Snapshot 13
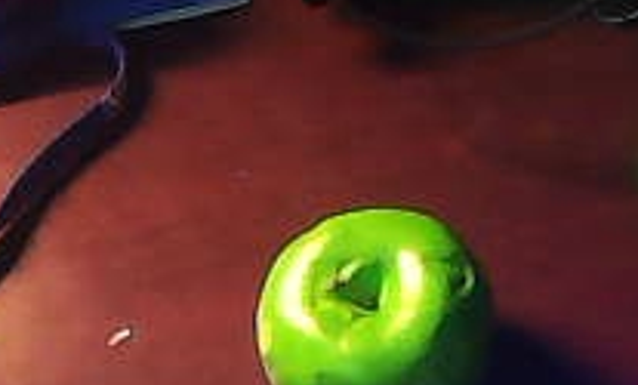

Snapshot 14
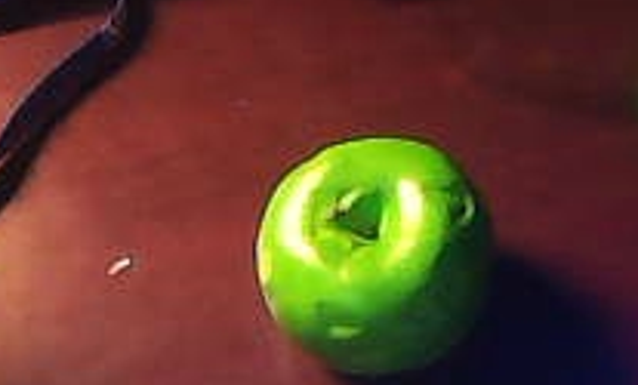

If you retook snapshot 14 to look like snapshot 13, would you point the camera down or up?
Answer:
up
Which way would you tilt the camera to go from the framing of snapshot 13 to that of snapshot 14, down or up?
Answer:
down
